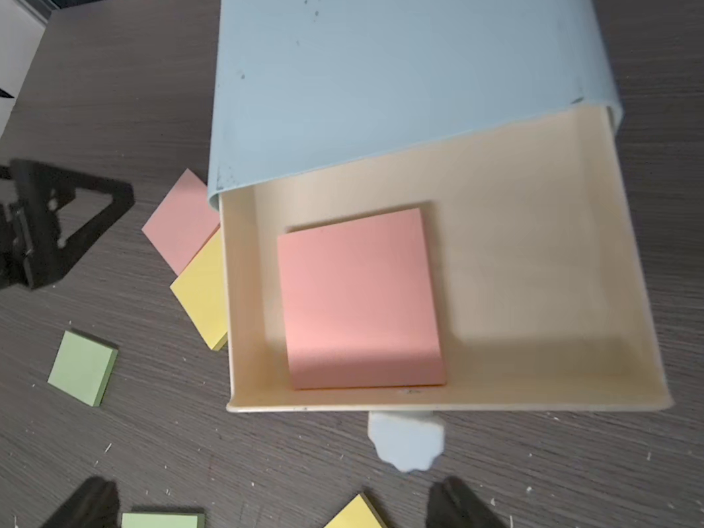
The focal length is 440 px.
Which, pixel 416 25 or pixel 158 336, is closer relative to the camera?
pixel 416 25

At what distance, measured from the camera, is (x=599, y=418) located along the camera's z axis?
0.284 metres

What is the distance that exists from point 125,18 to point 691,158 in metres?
0.647

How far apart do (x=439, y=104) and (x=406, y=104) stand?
0.013 m

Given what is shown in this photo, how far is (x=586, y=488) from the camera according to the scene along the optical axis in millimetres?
277

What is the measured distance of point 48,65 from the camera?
24.32 inches

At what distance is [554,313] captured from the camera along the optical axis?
0.668ft

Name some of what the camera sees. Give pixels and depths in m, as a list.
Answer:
- knob [406, 443]: 0.186 m

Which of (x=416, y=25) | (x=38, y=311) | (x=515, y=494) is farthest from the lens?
(x=38, y=311)

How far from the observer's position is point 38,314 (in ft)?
1.534

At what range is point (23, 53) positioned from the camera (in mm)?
644

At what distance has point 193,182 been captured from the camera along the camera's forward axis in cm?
43.3

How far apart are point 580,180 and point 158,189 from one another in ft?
1.317

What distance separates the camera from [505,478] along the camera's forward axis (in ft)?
0.951

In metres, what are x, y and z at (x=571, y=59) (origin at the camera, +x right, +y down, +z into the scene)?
(0.076, -0.068, 0.170)

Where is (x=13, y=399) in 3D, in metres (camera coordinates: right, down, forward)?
(-0.375, 0.141, 0.443)

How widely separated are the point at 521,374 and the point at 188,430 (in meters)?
0.279

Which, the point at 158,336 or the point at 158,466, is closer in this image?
the point at 158,466
